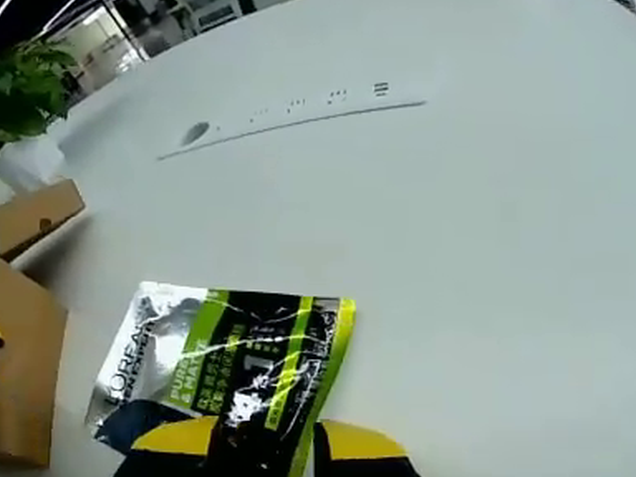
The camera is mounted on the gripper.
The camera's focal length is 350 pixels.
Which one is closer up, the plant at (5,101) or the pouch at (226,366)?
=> The pouch
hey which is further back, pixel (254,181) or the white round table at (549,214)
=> Pixel (254,181)
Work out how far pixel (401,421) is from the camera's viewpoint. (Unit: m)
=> Roughly 0.13 meters
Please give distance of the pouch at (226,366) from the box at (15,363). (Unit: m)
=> Roughly 0.17 meters
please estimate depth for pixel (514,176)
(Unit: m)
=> Roughly 0.20 meters
